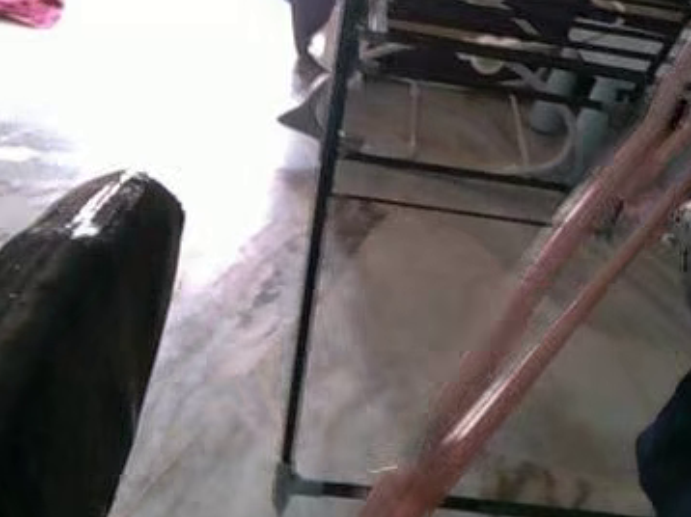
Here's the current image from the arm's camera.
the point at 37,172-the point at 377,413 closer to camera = the point at 377,413
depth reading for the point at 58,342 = 68 mm
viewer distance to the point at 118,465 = 84 mm
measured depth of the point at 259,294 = 1188 mm
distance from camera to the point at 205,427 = 994 mm
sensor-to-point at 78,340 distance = 70 mm
